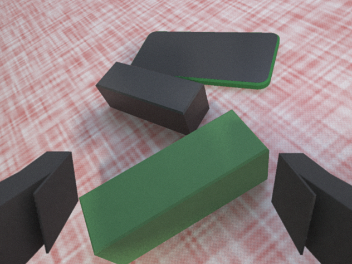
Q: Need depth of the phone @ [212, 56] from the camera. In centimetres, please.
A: It's about 26.6 cm away.
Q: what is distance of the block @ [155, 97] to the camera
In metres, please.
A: Estimated at 0.218 m.
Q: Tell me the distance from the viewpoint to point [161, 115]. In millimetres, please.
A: About 224 mm from the camera.
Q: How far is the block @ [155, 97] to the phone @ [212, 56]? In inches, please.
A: Around 3.3 in, point to point.
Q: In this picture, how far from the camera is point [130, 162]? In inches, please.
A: Point [130, 162] sits about 9.1 in away.
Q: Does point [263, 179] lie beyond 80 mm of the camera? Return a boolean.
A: true
